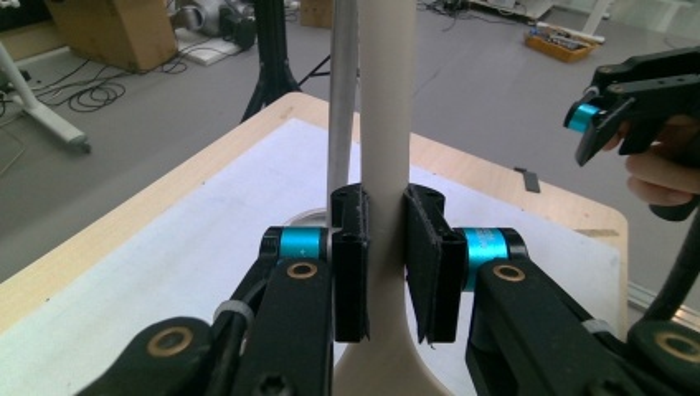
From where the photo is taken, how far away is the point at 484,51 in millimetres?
2517

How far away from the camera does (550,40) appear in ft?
8.42

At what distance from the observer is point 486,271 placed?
6.6 cm

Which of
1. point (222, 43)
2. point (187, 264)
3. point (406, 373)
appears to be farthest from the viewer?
point (222, 43)

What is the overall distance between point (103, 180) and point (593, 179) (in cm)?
205.6

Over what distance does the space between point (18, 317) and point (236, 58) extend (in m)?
2.06

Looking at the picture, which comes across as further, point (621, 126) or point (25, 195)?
point (25, 195)

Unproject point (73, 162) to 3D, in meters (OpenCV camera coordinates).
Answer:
(-1.100, -0.141, 1.412)

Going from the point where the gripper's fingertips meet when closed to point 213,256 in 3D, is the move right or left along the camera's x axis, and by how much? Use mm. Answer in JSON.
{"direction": "left", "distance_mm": 160}

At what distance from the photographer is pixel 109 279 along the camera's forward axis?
14.42 inches

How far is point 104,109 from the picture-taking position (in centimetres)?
167.6

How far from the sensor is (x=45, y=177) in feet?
4.42

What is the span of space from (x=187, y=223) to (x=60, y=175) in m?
1.31

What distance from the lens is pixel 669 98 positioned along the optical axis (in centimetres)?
19.0

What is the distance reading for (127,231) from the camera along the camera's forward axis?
421 millimetres

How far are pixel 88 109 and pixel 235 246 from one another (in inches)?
68.34

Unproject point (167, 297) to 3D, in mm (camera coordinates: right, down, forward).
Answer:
(-183, 100, 357)

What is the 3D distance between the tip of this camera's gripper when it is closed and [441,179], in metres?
0.42

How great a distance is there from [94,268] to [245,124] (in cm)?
31.4

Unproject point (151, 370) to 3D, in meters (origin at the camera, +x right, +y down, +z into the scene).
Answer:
(-0.027, 0.024, 0.049)

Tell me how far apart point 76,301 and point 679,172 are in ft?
1.66

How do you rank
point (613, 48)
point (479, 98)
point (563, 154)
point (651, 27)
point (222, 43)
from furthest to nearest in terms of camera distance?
point (651, 27), point (613, 48), point (222, 43), point (479, 98), point (563, 154)

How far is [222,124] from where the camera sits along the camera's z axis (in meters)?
1.66

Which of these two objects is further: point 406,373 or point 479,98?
point 479,98

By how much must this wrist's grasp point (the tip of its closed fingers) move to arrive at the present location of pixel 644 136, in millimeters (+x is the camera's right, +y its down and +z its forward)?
(169, -45, 102)

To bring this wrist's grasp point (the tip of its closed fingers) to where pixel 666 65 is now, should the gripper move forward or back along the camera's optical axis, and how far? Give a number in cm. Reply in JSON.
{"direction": "forward", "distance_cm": 9.2}

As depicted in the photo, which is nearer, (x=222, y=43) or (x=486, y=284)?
(x=486, y=284)
